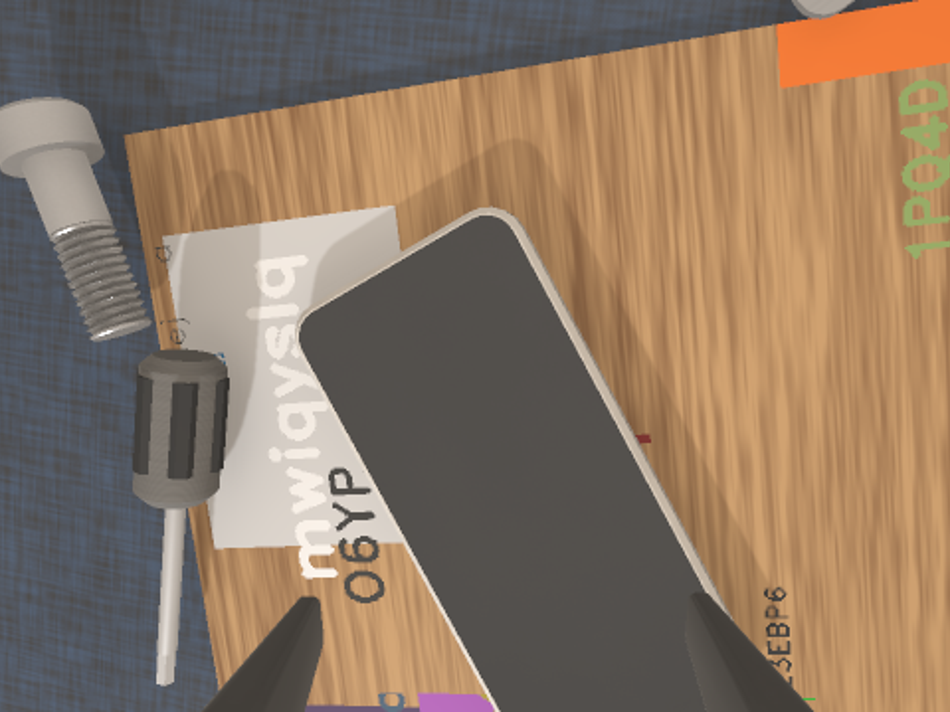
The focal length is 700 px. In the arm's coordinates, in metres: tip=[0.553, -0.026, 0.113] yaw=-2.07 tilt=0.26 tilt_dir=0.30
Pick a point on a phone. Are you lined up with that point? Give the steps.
Phone: pixel (511, 473)
Where the gripper would land: (550, 493)
Gap right in the image ≈ -0.010 m
Gap up in the image ≈ 0.005 m
Image right, in the arm's axes = (cos(yaw), sin(yaw)) = (cos(-2.07), sin(-2.07)) = (-0.479, -0.878)
Image up, in the arm's axes = (-sin(yaw), cos(yaw)) = (0.878, -0.479)
Move = gap right · image right + gap up · image up = -0.010 · (-0.479, -0.878) + 0.005 · (0.878, -0.479) = (0.009, 0.006) m
Goal = tip + move = (0.553, -0.026) + (0.009, 0.006) = (0.562, -0.020) m
Length of the move = √(0.009² + 0.006²) = 0.011 m
Lined up (within 0.02 m)? 0.011 < 0.02, so yes
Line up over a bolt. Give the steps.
Bolt: pixel (70, 204)
Where the gripper would land: (550, 493)
Gap right in the image ≈ -0.123 m
Gap up in the image ≈ 0.074 m
Image right, in the arm's axes = (cos(yaw), sin(yaw)) = (cos(-2.07), sin(-2.07)) = (-0.479, -0.878)
Image up, in the arm's axes = (-sin(yaw), cos(yaw)) = (0.878, -0.479)
Move = gap right · image right + gap up · image up = -0.123 · (-0.479, -0.878) + 0.074 · (0.878, -0.479) = (0.124, 0.073) m
Goal = tip + move = (0.553, -0.026) + (0.124, 0.073) = (0.677, 0.047) m
Length of the move = √(0.124² + 0.073²) = 0.144 m
Lined up before moving (within 0.02 m)? 0.144 ≥ 0.02, so no
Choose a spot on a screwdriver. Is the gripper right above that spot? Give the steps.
Screwdriver: pixel (177, 461)
Where the gripper would land: (550, 493)
Gap right in the image ≈ -0.096 m
Gap up in the image ≈ 0.008 m
Image right, in the arm's axes = (cos(yaw), sin(yaw)) = (cos(-2.07), sin(-2.07)) = (-0.479, -0.878)
Image up, in the arm's axes = (-sin(yaw), cos(yaw)) = (0.878, -0.479)
Move = gap right · image right + gap up · image up = -0.096 · (-0.479, -0.878) + 0.008 · (0.878, -0.479) = (0.053, 0.080) m
Goal = tip + move = (0.553, -0.026) + (0.053, 0.080) = (0.606, 0.054) m
Length of the move = √(0.053² + 0.080²) = 0.096 m
Lined up (within 0.02 m)? 0.096 ≥ 0.02, so no
